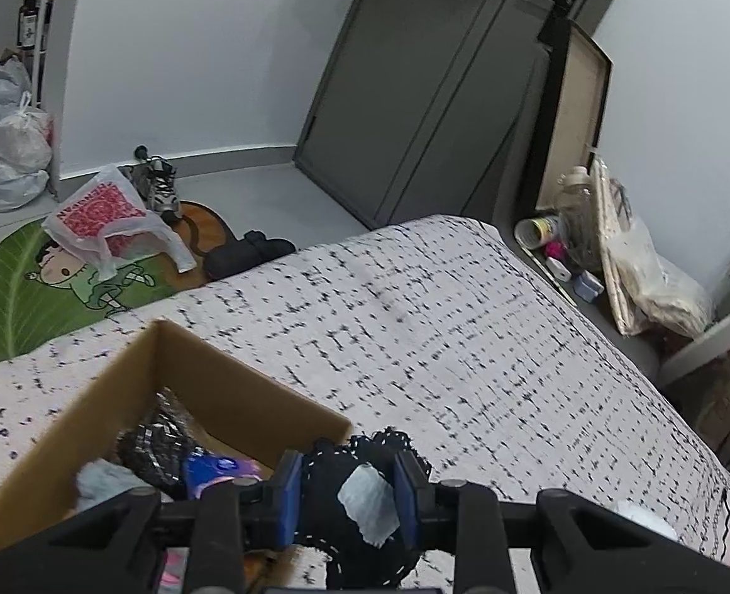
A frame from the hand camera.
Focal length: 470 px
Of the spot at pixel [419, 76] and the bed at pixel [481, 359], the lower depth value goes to the bed at pixel [481, 359].
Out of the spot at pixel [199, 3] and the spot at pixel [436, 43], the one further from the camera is the spot at pixel [436, 43].
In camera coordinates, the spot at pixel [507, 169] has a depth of 85.8 cm.
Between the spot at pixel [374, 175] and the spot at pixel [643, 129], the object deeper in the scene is the spot at pixel [374, 175].
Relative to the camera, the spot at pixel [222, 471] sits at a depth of 28.0 cm.
